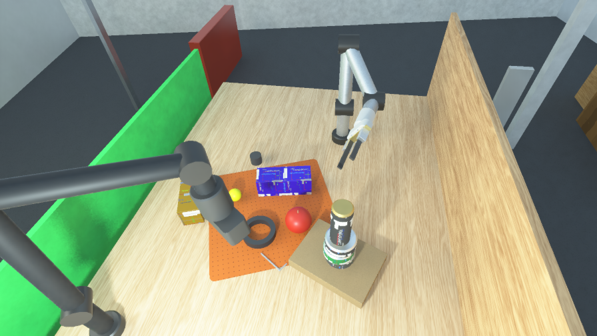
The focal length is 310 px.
Q1. Is the camera closer to the box at (336, 279) than to the cylinder at (256, 158)? Write 1 for yes and 0 for no.
A1. 1

Q2. Could you estimate how far the spot at pixel (348, 223) is from the camera? Use centimeters.
A2. 73.6 centimetres.

Q3. Give me the depth of the can at (341, 222). Use centimeters.
A3. 72.8 centimetres.

Q4. depth check: the spot at pixel (372, 211) vs the spot at pixel (523, 251), which is farther
A4. The spot at pixel (372, 211).

